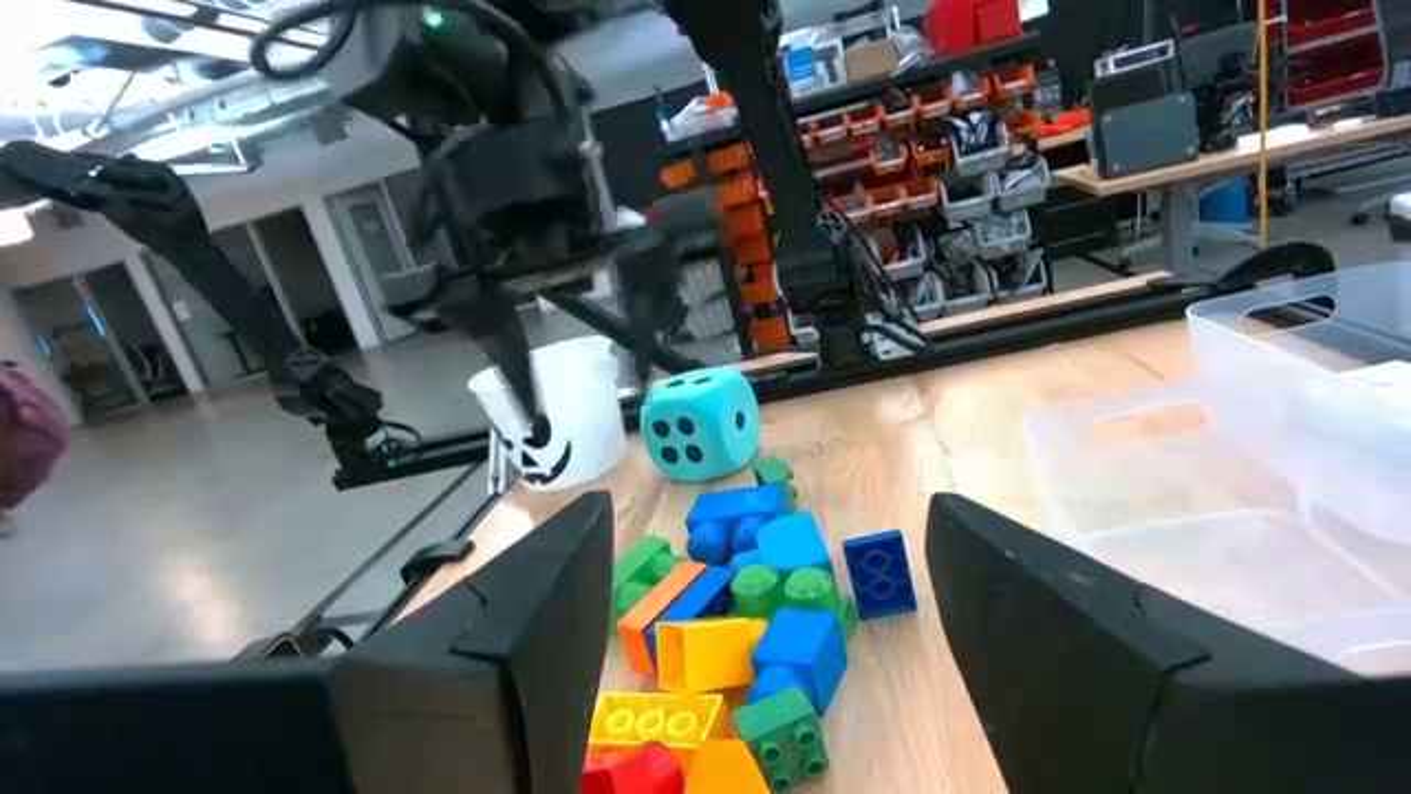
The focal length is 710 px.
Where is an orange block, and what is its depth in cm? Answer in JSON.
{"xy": [664, 594], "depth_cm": 40.4}
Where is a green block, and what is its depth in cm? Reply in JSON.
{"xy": [777, 724], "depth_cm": 29.8}
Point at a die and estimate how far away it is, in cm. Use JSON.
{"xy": [702, 406], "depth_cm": 59.5}
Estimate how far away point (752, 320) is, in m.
2.905
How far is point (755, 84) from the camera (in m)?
0.622
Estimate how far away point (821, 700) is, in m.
0.332
